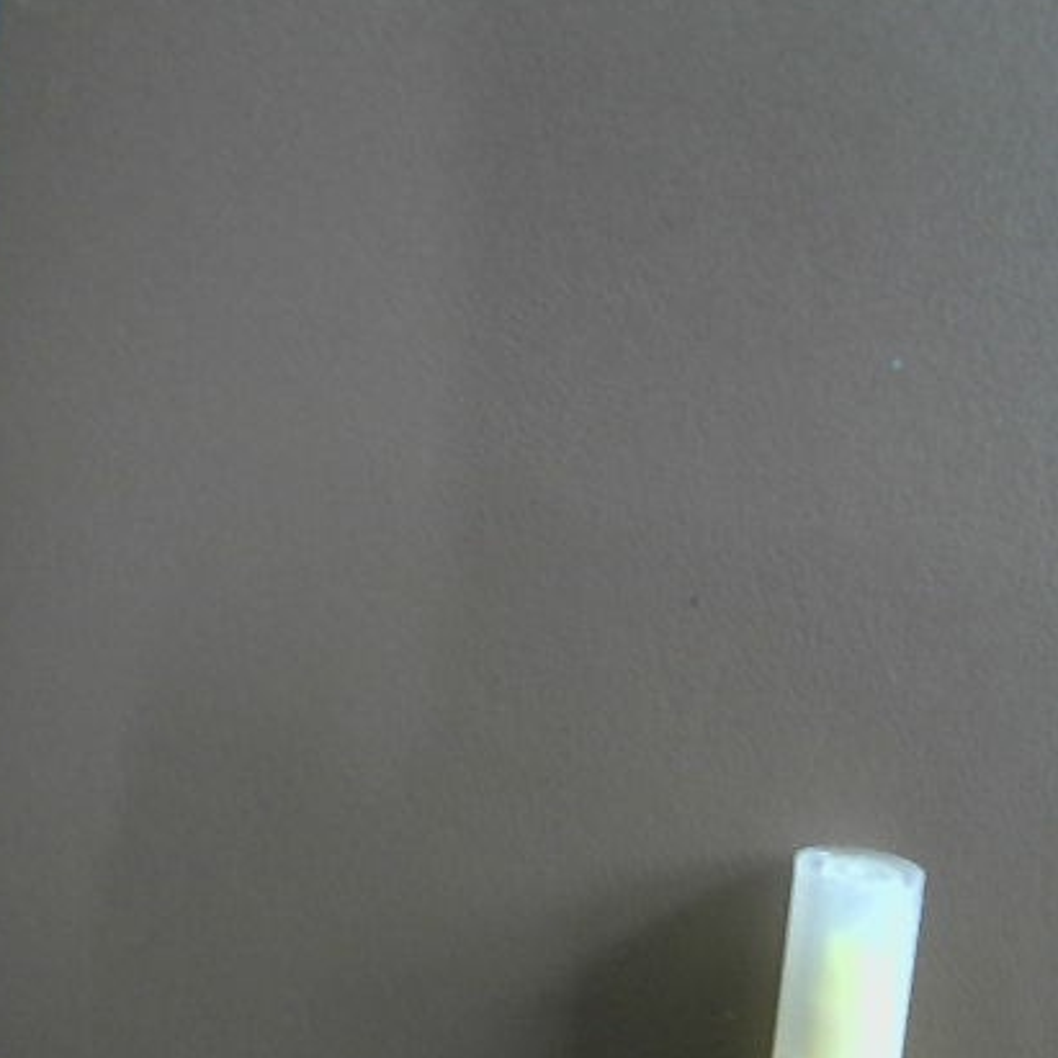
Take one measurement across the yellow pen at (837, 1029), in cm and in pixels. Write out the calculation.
Real size ≈ 1.6 cm
Edge pixels: (777, 1022), (905, 1038)
Size in the image = sqrt((905 - 777)^2 + (1038 - 1022)^2) = 129 px
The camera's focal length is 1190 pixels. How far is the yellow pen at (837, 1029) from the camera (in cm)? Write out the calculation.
Distance = focal length * real size / size in the image = 1190 * 1.6 / 129 = 14.8 cm
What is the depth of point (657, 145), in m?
0.14
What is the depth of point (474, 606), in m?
0.15
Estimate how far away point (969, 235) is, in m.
0.14
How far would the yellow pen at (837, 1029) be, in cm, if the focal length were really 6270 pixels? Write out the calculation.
Distance = focal length * real size / size in the image = 6270 * 1.6 / 129 = 77.8 cm
